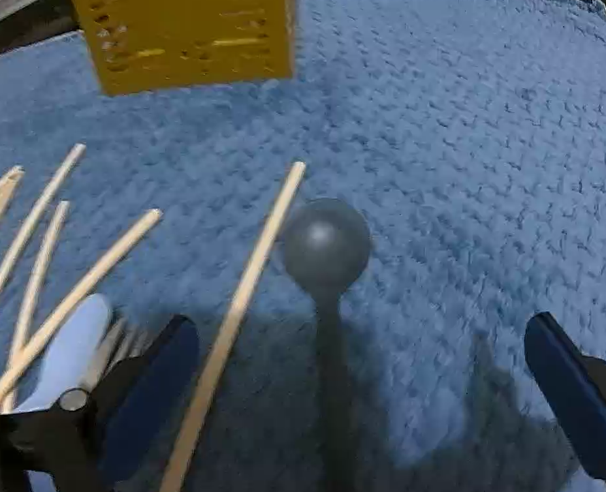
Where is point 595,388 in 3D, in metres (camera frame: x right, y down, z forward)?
(0.060, 0.033, 0.065)

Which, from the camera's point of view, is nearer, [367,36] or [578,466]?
[578,466]

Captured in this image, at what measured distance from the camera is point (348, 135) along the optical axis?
0.211 metres

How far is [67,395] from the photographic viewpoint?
0.072 metres

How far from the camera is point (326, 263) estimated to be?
156mm

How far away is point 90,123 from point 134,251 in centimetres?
13.4

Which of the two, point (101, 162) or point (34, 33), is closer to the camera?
point (101, 162)

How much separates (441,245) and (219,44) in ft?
0.618

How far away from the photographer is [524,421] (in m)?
0.116

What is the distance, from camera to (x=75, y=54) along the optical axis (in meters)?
0.334

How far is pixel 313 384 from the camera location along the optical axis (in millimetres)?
136

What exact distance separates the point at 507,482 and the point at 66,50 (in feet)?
1.638

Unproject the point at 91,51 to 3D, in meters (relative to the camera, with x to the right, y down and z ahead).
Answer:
(-0.159, -0.134, 0.239)

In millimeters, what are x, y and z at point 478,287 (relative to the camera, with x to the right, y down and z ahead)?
(70, 18, 150)

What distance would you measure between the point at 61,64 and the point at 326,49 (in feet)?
0.906

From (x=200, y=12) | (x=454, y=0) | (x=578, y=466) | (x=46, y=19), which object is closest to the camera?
(x=578, y=466)

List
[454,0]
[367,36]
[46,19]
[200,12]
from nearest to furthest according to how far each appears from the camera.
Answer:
[200,12] < [367,36] < [454,0] < [46,19]

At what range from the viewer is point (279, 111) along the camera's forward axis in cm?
22.9

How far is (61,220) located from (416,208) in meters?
0.186

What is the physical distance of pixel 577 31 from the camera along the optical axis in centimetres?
28.9

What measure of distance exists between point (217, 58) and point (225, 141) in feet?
0.238

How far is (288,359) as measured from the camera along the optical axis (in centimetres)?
14.2

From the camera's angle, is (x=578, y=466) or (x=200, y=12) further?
(x=200, y=12)
